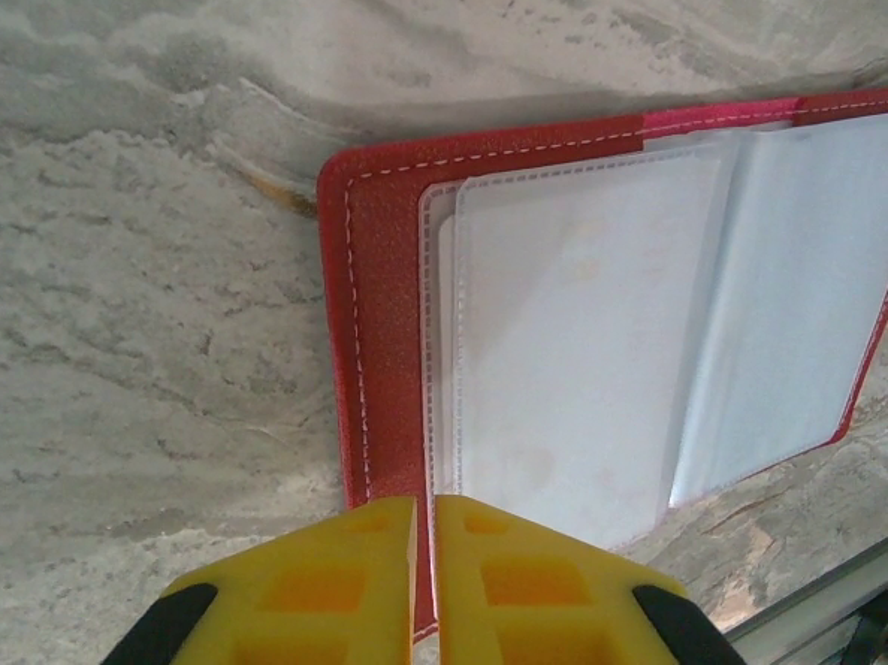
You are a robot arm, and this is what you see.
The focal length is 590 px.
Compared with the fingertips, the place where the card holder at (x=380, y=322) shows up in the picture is higher.
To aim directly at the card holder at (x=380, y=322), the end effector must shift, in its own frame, up.
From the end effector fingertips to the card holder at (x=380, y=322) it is 33 mm.
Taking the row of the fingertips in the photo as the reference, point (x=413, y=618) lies below it.
